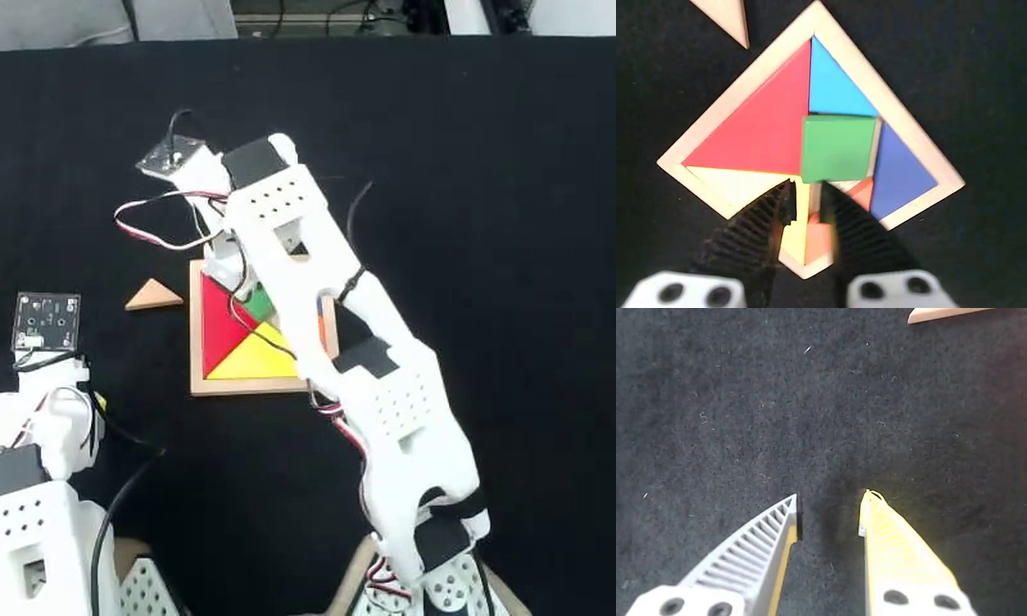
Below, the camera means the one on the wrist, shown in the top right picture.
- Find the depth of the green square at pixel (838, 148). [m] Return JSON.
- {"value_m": 0.149}
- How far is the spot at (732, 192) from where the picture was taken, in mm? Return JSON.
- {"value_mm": 174}
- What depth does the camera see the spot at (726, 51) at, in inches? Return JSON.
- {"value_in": 5.5}
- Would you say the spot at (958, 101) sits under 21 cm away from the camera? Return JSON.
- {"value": true}
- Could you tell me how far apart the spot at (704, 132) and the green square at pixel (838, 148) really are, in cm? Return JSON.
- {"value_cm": 7.1}
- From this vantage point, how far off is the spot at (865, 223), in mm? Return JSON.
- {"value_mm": 104}
